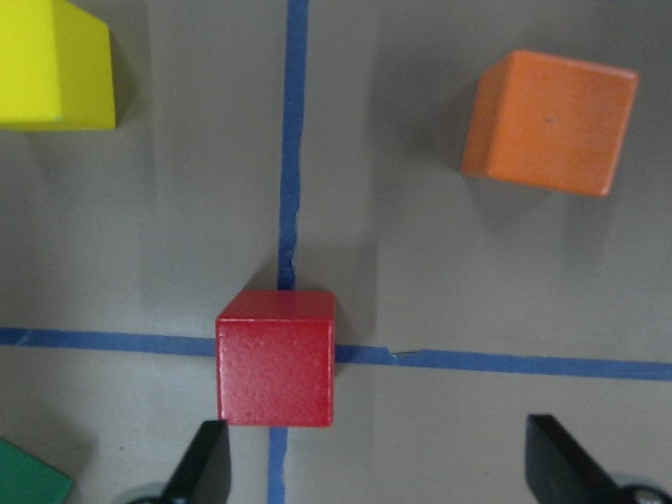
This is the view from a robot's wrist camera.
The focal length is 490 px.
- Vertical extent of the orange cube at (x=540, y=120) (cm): 4.9
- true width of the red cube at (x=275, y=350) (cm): 4.9
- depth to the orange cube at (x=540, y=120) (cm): 18.5
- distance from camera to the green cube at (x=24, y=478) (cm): 25.5
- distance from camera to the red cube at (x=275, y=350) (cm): 20.4
